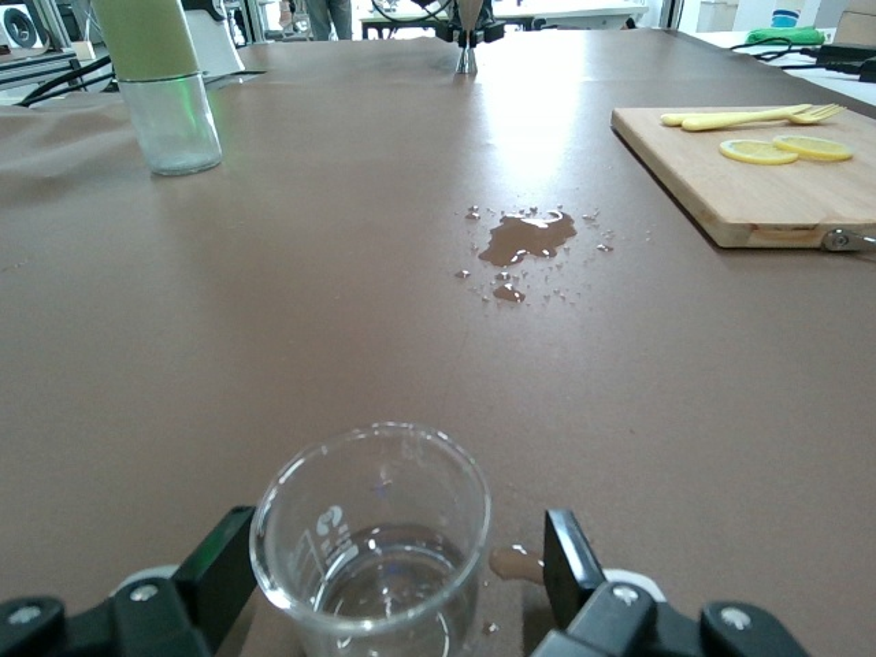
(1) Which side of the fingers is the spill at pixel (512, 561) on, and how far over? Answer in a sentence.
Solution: The side offset from the fingertips to the spill at pixel (512, 561) works out to 3.2 centimeters right.
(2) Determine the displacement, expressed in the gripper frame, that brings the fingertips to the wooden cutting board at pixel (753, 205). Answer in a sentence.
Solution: The fingertips will meet the wooden cutting board at pixel (753, 205) after a gripper-frame move of 21.5 centimeters right, 11.9 centimeters up and 19.0 centimeters forward.
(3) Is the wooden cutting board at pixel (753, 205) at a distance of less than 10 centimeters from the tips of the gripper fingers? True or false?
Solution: False.
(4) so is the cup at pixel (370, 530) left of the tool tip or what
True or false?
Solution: True.
